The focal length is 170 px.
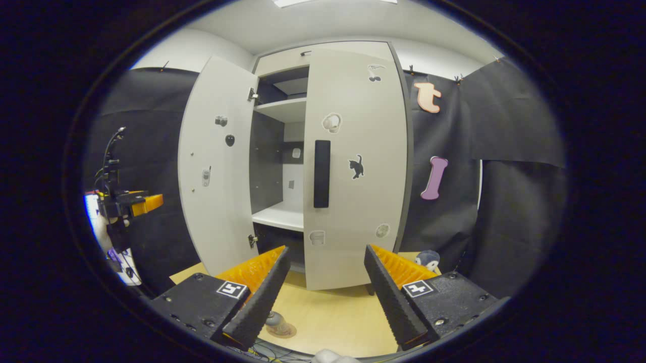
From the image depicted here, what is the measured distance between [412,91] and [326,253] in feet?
3.655

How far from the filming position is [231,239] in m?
0.421

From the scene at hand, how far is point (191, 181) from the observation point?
28.2 cm

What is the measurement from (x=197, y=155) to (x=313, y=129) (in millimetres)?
283

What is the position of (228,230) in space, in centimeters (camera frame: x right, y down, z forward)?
(-28.5, 15.5, 41.1)

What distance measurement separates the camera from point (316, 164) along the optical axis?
12.54 inches

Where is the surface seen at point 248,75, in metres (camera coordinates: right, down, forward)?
(-0.253, -0.420, 0.381)

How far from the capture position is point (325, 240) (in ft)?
1.218

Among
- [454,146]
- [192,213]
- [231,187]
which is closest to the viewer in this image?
[192,213]

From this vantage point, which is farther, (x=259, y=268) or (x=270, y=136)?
(x=270, y=136)

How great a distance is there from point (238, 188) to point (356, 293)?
0.633m

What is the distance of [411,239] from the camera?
0.921 metres

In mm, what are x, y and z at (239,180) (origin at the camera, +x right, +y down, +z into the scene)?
(-261, -18, 459)

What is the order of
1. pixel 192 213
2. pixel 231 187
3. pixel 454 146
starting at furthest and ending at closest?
pixel 454 146, pixel 231 187, pixel 192 213

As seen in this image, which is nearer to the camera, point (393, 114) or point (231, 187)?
point (393, 114)

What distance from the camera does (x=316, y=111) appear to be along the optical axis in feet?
1.046

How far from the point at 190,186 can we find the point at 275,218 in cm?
32.0

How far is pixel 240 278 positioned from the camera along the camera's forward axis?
0.083 meters

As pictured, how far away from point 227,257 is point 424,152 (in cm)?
109.4

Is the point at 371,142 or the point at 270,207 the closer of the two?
the point at 371,142

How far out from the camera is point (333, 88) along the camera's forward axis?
1.038ft

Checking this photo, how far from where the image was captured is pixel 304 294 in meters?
0.509

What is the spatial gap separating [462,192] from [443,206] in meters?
0.170
